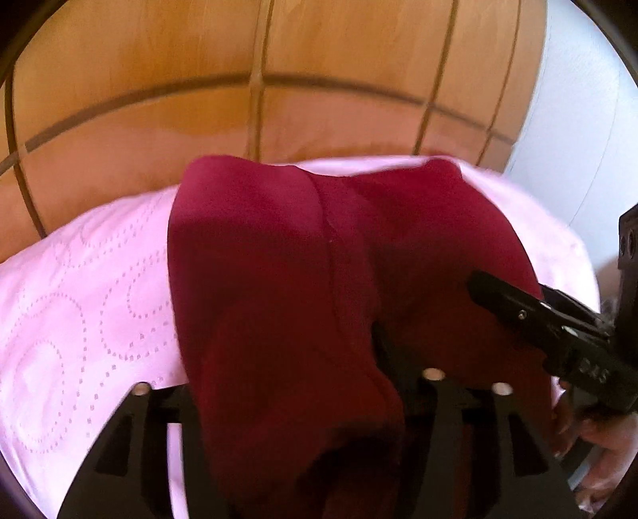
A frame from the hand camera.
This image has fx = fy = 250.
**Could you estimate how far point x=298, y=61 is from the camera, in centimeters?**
25.2 centimeters

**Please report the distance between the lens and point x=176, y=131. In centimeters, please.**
24.2 centimeters

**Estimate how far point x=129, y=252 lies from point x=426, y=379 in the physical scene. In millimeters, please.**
244 millimeters

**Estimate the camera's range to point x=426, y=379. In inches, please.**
2.8 inches

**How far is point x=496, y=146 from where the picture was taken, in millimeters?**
682 millimeters

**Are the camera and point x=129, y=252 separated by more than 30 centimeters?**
No

